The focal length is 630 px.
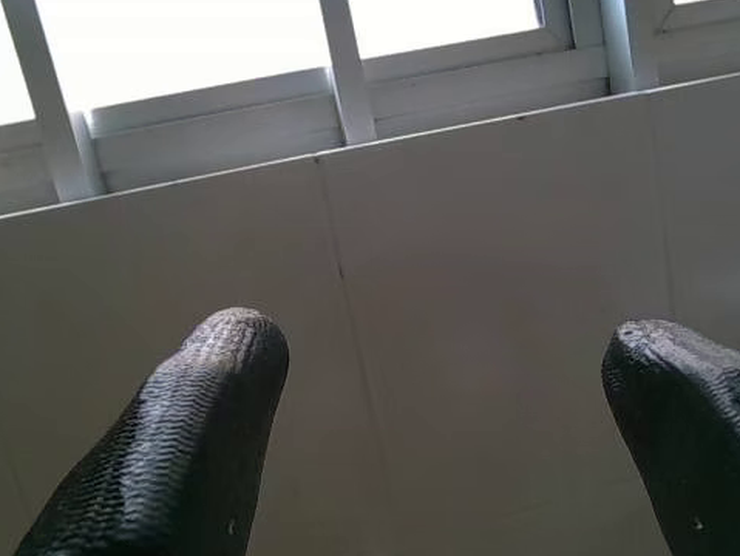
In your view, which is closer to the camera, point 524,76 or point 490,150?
point 490,150

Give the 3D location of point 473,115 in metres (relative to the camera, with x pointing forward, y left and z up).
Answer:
(0.427, -0.071, 0.112)

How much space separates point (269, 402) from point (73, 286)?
27.7cm

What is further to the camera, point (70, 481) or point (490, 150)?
point (490, 150)

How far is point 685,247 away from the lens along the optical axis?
372 mm

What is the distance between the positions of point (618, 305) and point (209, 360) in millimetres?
338

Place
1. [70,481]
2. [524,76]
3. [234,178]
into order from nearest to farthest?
[70,481] → [234,178] → [524,76]

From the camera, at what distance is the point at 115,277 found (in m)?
0.336

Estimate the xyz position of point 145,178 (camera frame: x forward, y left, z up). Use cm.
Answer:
(41.1, 14.3, 6.4)

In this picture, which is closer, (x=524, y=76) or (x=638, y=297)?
(x=638, y=297)

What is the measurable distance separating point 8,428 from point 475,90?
34.7 cm

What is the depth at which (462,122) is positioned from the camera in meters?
0.427

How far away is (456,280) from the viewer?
35.8cm

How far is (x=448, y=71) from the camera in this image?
42.7 cm

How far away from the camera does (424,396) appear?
0.369 meters

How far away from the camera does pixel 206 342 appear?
0.088 metres

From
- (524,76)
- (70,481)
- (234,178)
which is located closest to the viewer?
(70,481)

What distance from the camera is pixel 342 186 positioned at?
0.341 meters

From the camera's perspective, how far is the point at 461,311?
36.2 centimetres

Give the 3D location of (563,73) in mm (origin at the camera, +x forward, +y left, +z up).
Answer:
(432, -135, 144)

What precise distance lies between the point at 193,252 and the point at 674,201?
0.915 ft

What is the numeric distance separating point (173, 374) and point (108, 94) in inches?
15.22

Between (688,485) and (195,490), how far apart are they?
0.194ft
